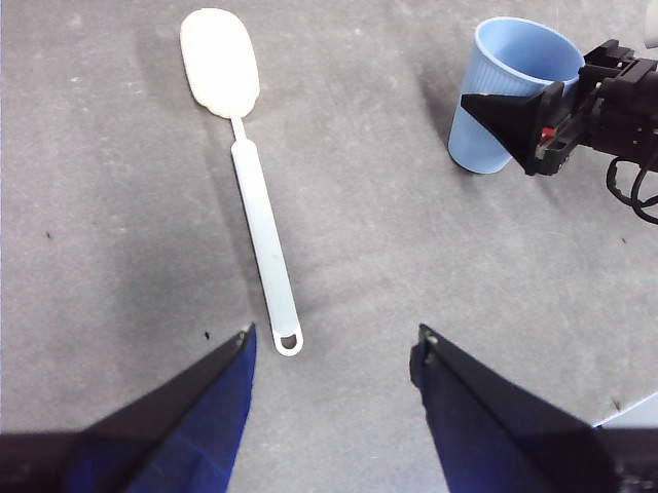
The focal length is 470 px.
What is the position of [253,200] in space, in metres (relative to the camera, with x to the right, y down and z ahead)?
(-0.061, -0.034, 0.340)

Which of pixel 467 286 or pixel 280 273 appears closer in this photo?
pixel 280 273

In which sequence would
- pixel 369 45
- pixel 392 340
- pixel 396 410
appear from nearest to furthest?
pixel 396 410 → pixel 392 340 → pixel 369 45

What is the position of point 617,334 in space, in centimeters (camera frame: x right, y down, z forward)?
(24.0, 7.5, 40.2)

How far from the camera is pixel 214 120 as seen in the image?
0.386 m

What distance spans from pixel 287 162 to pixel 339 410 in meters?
0.199

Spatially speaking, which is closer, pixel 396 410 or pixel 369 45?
pixel 396 410

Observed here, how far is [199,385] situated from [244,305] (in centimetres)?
23.4

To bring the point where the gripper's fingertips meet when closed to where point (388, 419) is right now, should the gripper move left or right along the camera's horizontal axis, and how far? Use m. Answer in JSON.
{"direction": "right", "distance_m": 0.035}

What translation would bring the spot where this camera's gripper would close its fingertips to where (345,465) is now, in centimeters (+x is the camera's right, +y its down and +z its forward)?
(0.6, 11.3, 16.6)

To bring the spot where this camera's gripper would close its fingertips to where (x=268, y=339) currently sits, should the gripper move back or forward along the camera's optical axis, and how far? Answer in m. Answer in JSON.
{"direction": "forward", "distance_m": 0.188}

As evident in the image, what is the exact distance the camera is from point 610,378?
15.00 inches

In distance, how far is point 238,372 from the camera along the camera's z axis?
0.369ft

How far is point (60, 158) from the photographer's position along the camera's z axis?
33.6 cm

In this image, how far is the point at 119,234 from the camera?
324 mm

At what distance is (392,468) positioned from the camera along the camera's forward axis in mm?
306

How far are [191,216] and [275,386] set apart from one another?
0.137 meters

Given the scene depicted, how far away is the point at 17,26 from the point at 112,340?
0.276 m

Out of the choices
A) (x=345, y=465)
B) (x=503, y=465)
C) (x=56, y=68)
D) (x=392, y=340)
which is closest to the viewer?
(x=503, y=465)

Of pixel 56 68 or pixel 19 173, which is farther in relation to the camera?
pixel 56 68

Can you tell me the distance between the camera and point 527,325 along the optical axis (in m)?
0.382

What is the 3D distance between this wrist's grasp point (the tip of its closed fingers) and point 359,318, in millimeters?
214

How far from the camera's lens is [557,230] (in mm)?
436

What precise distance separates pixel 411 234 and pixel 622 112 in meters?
0.169

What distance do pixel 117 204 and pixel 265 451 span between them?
197 millimetres

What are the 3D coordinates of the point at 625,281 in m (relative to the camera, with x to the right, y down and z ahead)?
(0.265, 0.032, 0.431)

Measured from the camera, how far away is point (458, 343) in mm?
358
